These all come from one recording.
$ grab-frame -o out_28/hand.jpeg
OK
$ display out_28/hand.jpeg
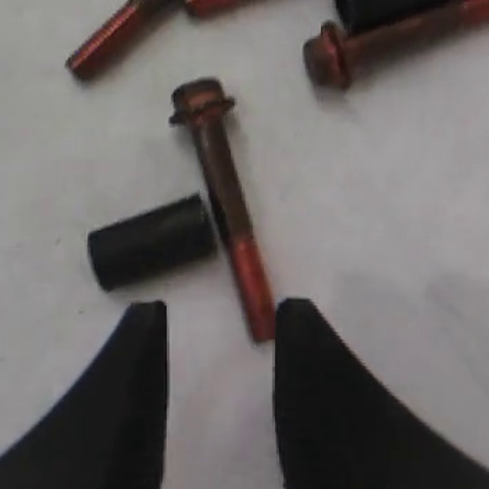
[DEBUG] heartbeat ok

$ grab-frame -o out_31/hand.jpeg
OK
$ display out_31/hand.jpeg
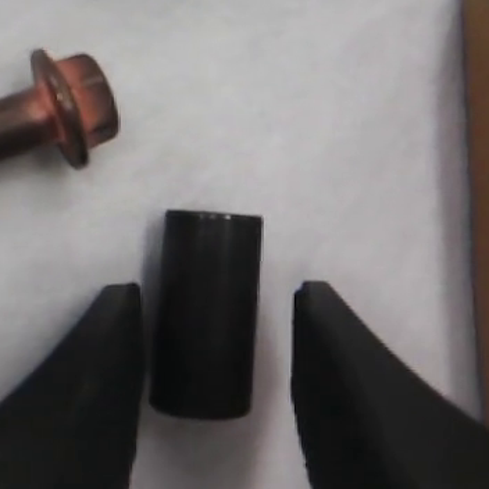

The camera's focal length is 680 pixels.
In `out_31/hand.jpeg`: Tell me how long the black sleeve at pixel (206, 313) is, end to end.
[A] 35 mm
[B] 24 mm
[A]
